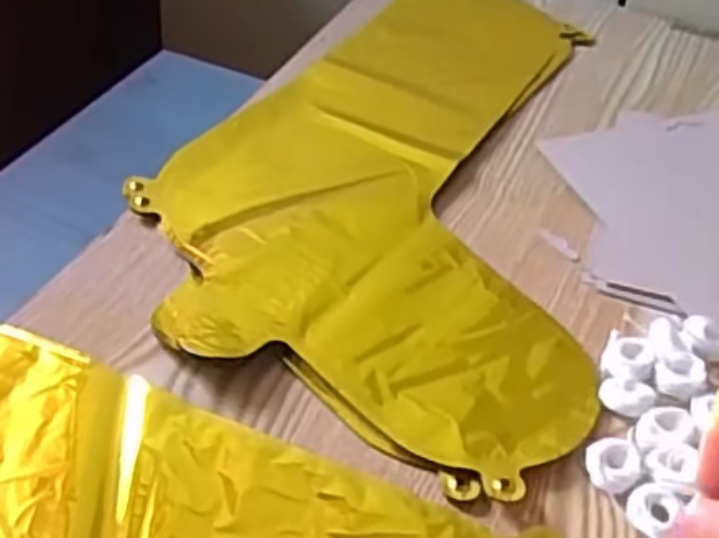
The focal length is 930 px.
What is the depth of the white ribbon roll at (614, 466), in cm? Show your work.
Edge pixels: (584, 465), (642, 465)
True size ≈ 2.3 cm
Size in the image = 642 − 584 = 58 px
Depth = focal length × true size ÷ size in the image = 930 × 2.3 ÷ 58 = 36.9 cm
